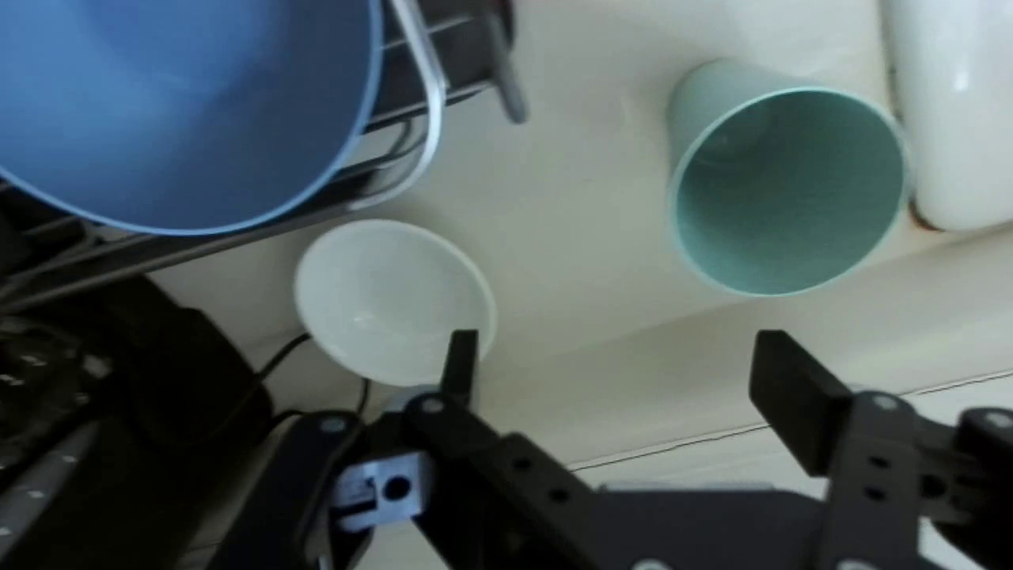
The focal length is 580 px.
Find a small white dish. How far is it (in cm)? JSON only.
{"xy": [392, 287], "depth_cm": 40.9}
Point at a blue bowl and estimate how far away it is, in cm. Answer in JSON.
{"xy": [187, 104], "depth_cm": 27.7}
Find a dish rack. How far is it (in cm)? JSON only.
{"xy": [448, 36], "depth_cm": 28.3}
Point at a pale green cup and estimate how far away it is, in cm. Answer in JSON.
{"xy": [789, 157], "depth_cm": 29.3}
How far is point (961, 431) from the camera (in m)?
0.114
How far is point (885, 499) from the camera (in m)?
0.084
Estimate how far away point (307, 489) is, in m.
0.093
